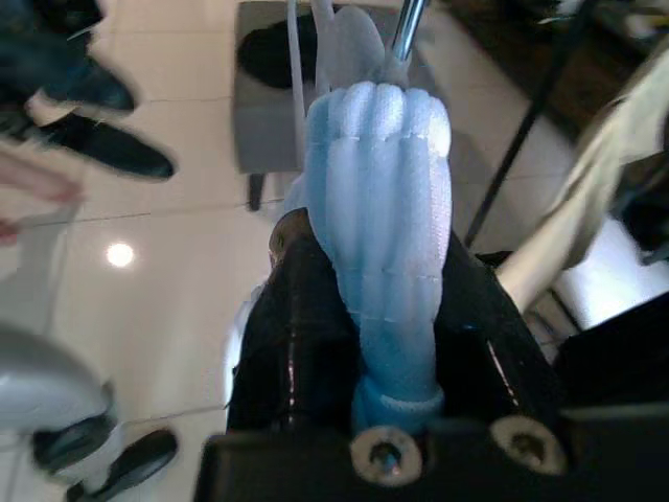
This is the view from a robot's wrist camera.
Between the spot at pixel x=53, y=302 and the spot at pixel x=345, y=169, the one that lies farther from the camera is the spot at pixel x=53, y=302.
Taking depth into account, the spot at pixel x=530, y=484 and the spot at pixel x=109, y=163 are 10.6 inches apart.
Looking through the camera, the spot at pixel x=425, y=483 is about 2.1 inches away.
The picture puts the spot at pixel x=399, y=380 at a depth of 2.3 inches.
